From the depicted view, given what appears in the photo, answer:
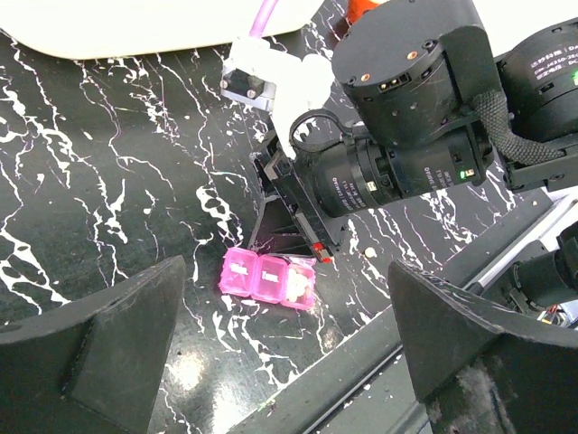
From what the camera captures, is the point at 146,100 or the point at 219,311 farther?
the point at 146,100

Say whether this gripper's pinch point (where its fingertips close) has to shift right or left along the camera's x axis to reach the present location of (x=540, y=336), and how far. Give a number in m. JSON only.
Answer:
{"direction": "right", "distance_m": 0.052}

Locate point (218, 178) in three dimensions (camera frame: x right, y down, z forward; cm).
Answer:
(-7.5, -4.3, 36.7)

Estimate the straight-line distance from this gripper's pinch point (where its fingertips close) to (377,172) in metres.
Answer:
0.11

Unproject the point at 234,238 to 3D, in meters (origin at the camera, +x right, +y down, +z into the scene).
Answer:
(-0.054, 0.017, 0.343)

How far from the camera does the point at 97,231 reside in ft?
0.97

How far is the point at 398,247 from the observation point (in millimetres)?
423

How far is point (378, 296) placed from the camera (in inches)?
14.92

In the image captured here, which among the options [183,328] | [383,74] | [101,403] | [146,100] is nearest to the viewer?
[101,403]

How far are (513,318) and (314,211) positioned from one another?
6.58 inches

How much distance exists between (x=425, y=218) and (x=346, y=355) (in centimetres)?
22.2

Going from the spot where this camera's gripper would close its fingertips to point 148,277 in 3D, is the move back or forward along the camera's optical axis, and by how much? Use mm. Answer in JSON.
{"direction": "back", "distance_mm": 35}

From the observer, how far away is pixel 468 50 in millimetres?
159

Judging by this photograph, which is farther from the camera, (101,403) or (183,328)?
(183,328)

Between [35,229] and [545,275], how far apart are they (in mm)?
536

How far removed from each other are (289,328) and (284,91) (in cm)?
20.7

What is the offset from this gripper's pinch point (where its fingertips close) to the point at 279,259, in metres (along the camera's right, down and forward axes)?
(-0.008, 0.017, 0.175)

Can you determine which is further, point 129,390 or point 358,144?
point 358,144

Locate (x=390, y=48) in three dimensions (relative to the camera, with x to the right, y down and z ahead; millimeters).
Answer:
(49, -84, 170)

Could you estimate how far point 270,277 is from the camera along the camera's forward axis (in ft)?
1.03

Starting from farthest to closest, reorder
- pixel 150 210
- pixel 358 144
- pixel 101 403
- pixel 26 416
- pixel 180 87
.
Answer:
pixel 180 87, pixel 150 210, pixel 358 144, pixel 101 403, pixel 26 416

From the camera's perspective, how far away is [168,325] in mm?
130

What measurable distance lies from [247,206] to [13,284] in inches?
8.00

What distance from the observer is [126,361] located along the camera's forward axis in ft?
0.32

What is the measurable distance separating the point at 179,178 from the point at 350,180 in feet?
0.63

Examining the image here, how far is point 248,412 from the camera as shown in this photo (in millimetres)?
278

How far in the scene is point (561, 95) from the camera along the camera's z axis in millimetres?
179
